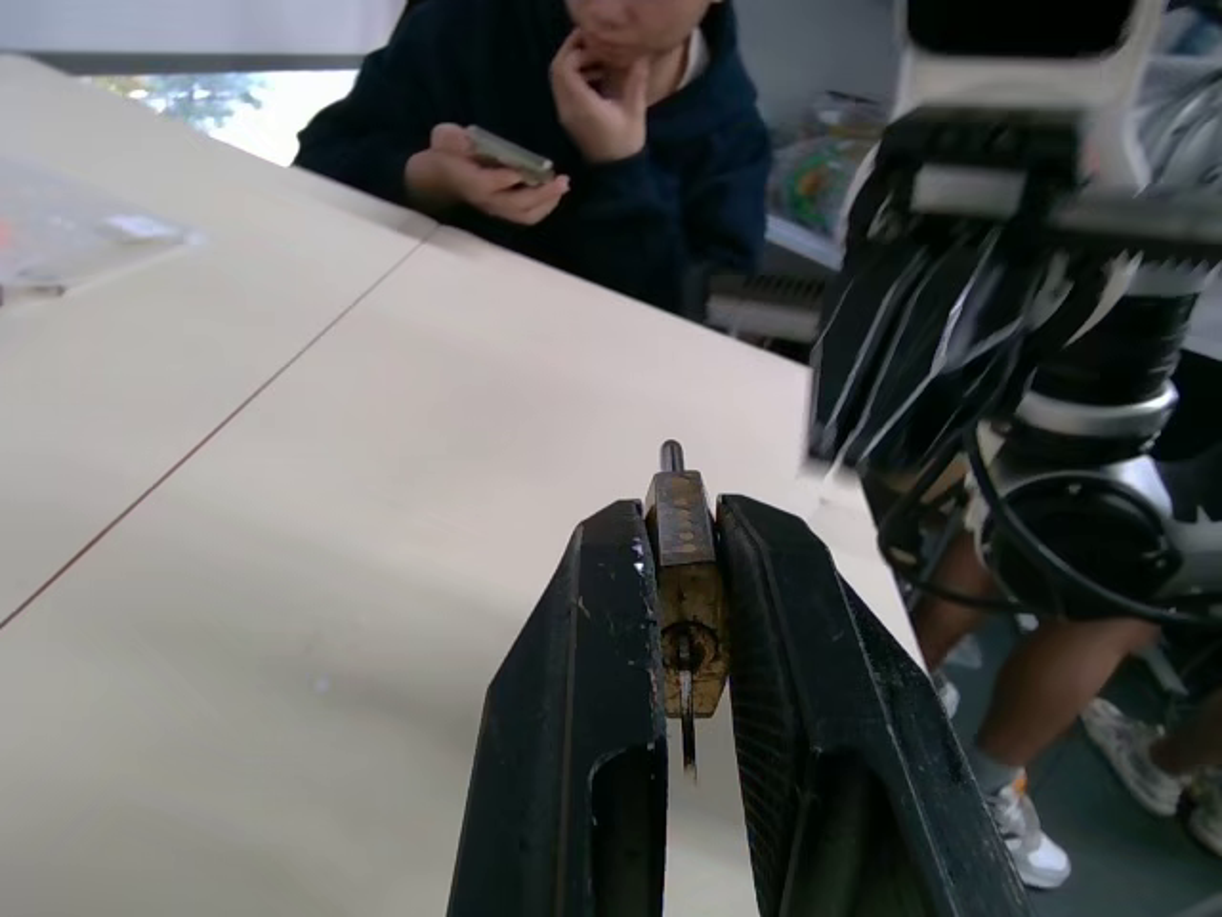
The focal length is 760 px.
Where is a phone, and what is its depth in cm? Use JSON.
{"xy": [493, 151], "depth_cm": 61.9}
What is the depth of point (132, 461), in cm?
30.3
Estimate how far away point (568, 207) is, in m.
0.715
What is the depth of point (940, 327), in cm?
11.0
